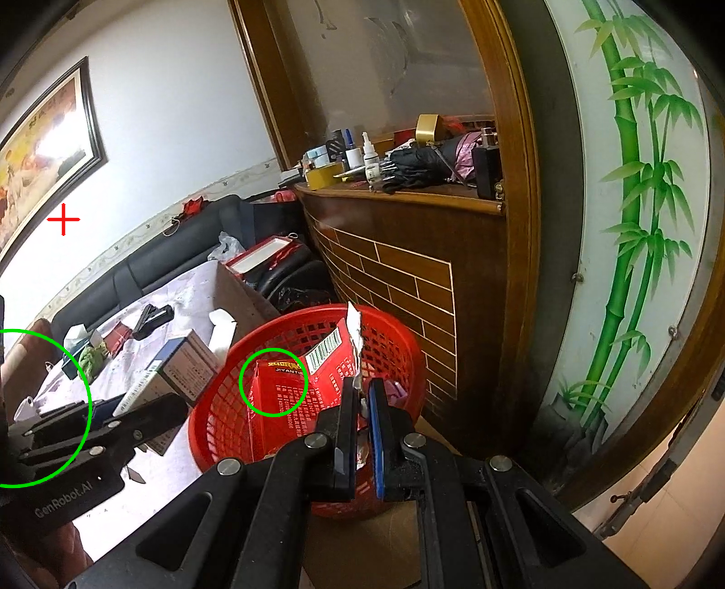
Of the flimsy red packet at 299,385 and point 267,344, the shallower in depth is the flimsy red packet at 299,385.
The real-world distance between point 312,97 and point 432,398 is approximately 52.7 in.
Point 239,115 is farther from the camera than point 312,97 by 13.0 in.
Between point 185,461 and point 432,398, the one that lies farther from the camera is point 432,398.
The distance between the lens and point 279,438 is 4.5 in.
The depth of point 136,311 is 23.5 in.
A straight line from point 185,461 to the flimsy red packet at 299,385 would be 7.0 in long.
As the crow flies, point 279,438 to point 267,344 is 7.5 in.
